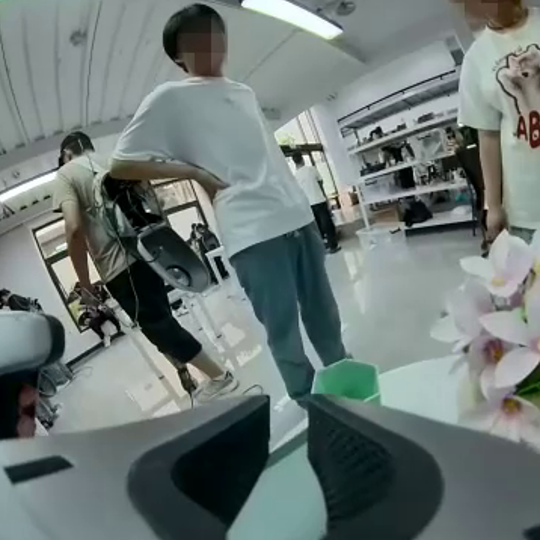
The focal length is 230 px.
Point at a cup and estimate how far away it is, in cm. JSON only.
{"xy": [349, 379], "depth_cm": 21.7}
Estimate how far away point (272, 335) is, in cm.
82.2
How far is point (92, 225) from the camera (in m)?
0.850
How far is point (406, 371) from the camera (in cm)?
28.9
